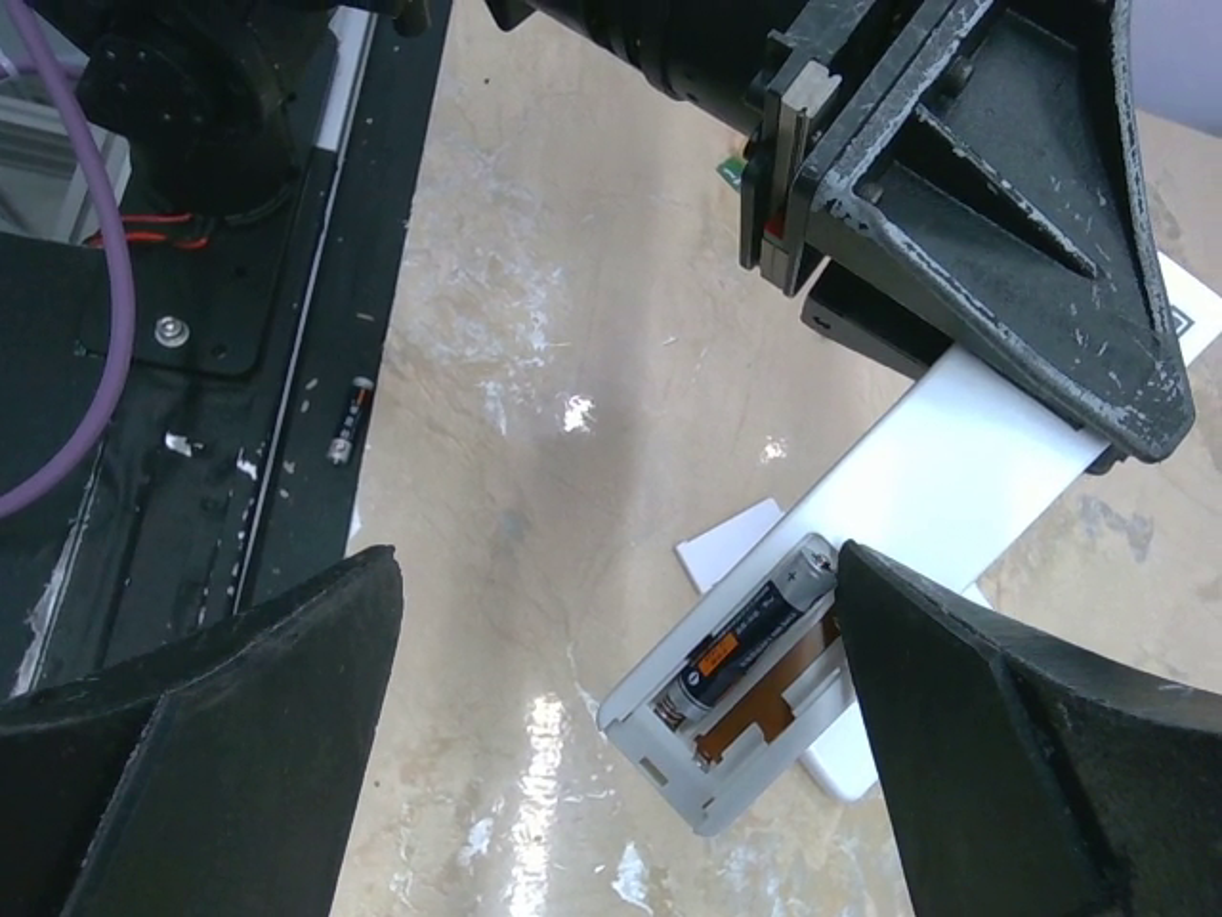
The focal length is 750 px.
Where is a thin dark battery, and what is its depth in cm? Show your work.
Location: (354, 419)
Edge pixels: (336, 464), (367, 378)
Size in pixels = √((367 - 336)² + (464 - 378)²) = 91 px
Real size ≈ 4.5 cm
Depth = focal length · real size / size in pixels = 750 · 4.5 / 91 = 37.1 cm
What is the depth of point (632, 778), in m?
0.334
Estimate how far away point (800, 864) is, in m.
0.343
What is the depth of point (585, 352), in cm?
38.7
